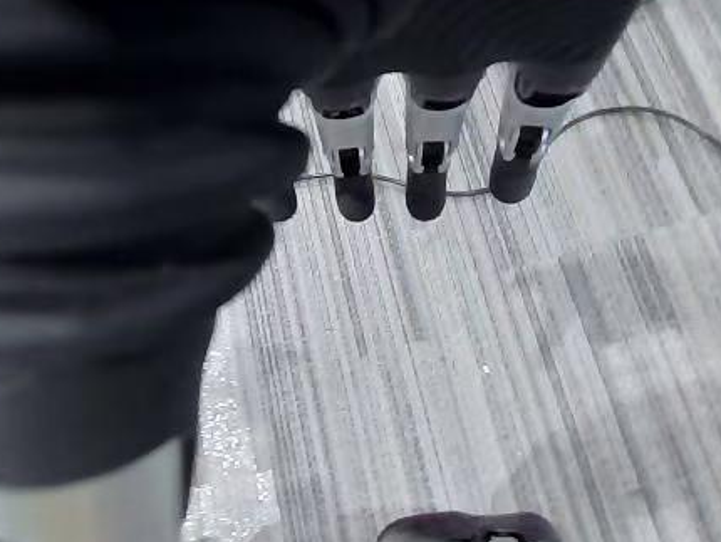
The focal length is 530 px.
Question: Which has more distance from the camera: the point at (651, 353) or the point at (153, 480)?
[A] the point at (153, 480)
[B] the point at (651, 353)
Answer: [B] the point at (651, 353)

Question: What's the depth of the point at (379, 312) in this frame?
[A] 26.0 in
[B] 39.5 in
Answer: [A] 26.0 in

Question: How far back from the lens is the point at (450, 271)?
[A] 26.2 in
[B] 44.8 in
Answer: [A] 26.2 in

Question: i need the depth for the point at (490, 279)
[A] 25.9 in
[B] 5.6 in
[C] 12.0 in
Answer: [A] 25.9 in

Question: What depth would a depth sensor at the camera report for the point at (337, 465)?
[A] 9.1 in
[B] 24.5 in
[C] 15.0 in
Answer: [B] 24.5 in

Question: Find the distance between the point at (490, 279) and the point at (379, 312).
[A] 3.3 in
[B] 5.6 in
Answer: [B] 5.6 in

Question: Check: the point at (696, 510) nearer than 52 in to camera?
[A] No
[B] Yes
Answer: [B] Yes

